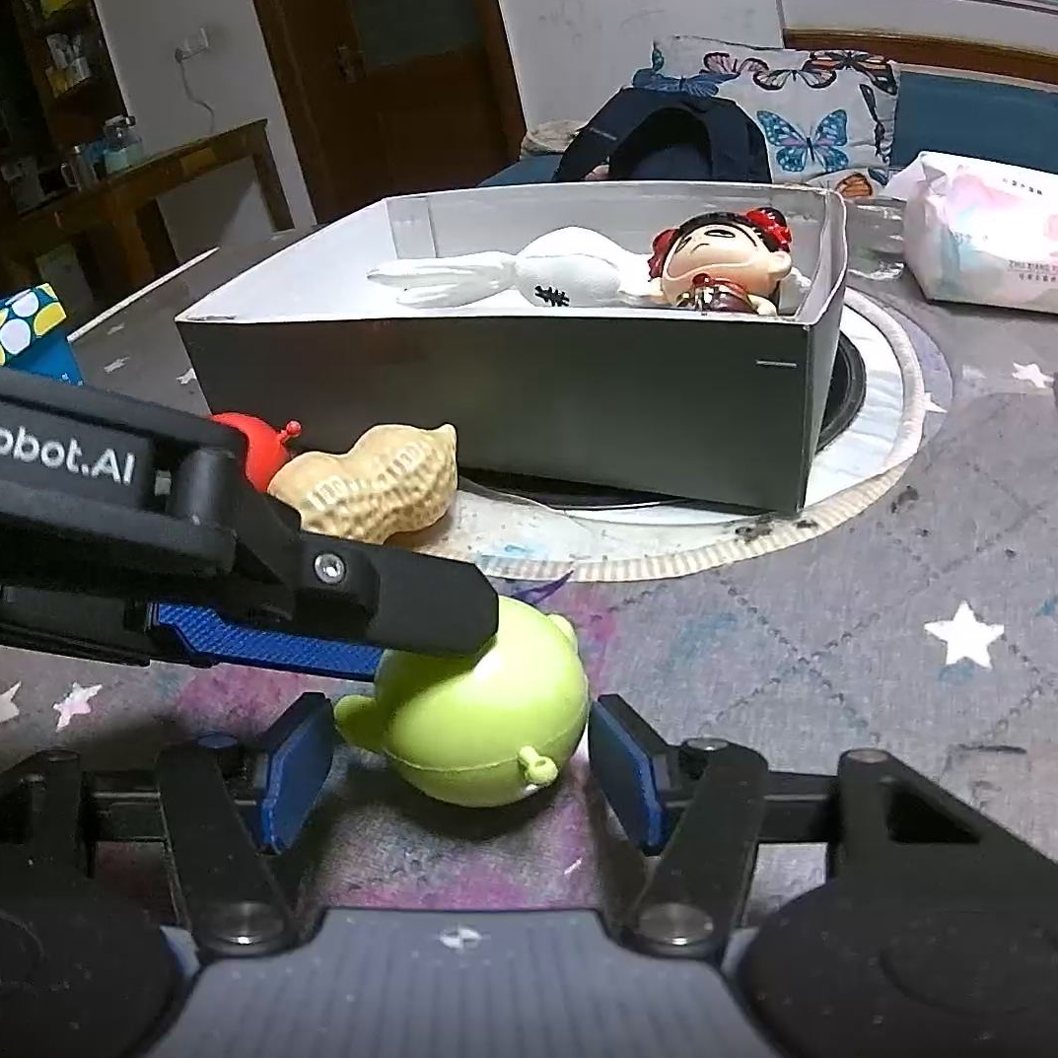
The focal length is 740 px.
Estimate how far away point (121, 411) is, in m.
0.085
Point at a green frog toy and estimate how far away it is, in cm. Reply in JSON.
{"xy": [484, 728], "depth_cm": 13.0}
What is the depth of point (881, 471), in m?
0.237
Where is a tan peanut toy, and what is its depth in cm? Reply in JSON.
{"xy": [396, 478], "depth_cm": 24.5}
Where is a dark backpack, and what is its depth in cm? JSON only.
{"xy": [648, 131], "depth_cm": 117.8}
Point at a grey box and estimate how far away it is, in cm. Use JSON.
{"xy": [708, 407], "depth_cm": 22.3}
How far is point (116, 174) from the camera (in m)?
2.100
